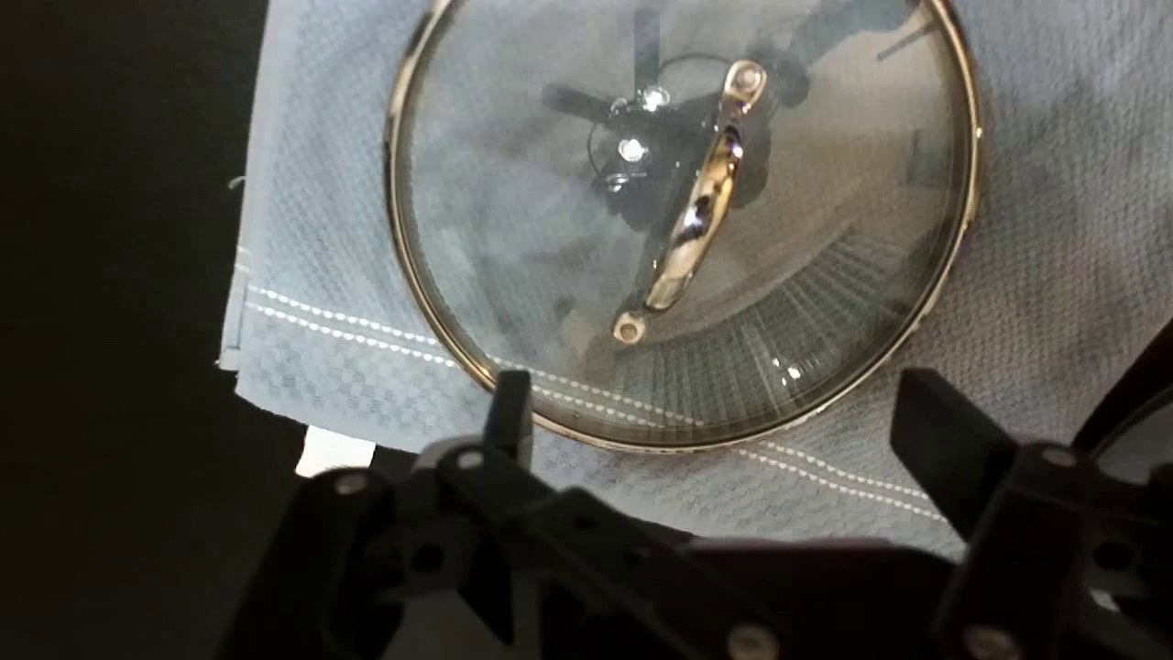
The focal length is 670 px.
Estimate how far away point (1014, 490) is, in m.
0.103
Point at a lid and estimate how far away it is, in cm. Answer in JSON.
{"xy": [694, 259], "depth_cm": 23.5}
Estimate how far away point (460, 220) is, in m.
0.309
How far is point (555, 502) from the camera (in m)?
0.097
